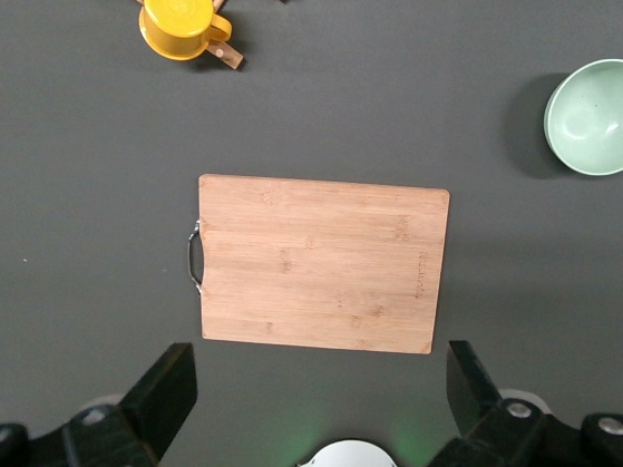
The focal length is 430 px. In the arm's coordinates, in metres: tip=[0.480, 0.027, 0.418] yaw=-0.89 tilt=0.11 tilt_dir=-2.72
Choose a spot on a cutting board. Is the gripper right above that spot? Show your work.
Cutting board: at (318, 263)
Going straight down, the gripper lands at: (351, 191)
Gap right in the picture ≈ -0.048 m
Gap up in the picture ≈ -0.100 m
Picture right, in the arm's axes = (cos(yaw), sin(yaw)) = (cos(-0.89), sin(-0.89)) = (0.629, -0.777)
Picture up, in the arm's axes = (-sin(yaw), cos(yaw)) = (0.777, 0.629)
Move = gap right × picture right + gap up × picture up = -0.048 × (0.629, -0.777) + (-0.100) × (0.777, 0.629) = (-0.108, -0.026) m
Goal = tip + move = (0.480, 0.027) + (-0.108, -0.026) = (0.372, 0.001) m
Length of the move = √((-0.108)² + (-0.026)²) = 0.111 m
Lined up (within 0.02 m)? 0.111 ≥ 0.02, so no
